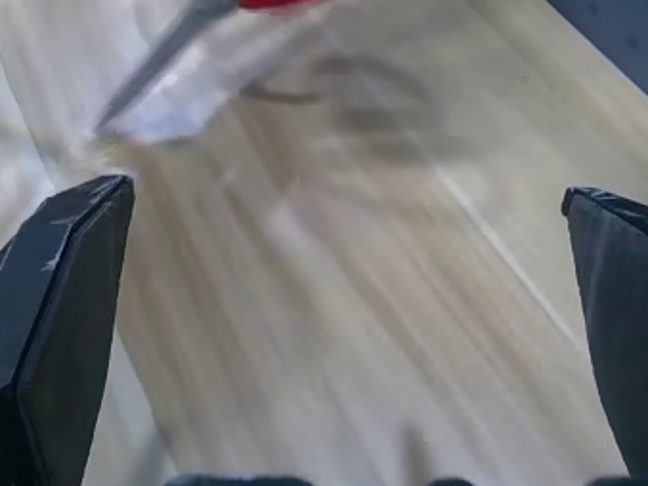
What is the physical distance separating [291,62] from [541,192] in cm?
12.0

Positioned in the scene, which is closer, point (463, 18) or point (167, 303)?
point (167, 303)

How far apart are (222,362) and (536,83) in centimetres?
17.7

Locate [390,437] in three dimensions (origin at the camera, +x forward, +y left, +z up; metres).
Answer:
(0.252, -0.021, -0.061)

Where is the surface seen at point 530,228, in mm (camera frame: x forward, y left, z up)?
(290, -77, 6)

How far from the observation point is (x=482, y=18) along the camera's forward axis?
343 millimetres

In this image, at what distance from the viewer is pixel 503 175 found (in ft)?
0.989

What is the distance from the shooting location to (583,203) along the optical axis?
121 millimetres

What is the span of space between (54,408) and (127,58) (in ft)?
0.878

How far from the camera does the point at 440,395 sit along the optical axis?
0.259 meters

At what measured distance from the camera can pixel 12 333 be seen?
8.5 centimetres

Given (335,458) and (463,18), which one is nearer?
(335,458)

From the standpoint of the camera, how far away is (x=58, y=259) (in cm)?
9.7

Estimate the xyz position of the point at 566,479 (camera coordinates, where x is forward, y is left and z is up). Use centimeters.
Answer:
(24.5, -7.4, -7.2)

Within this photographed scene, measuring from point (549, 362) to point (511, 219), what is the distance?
0.057m

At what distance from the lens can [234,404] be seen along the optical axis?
0.258 meters

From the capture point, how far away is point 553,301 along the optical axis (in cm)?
27.5

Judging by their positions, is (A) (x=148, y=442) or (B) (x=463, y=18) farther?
(B) (x=463, y=18)

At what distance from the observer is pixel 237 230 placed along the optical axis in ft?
0.951

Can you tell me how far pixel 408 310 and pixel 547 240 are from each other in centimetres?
6.0

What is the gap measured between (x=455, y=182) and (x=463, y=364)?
0.242 feet
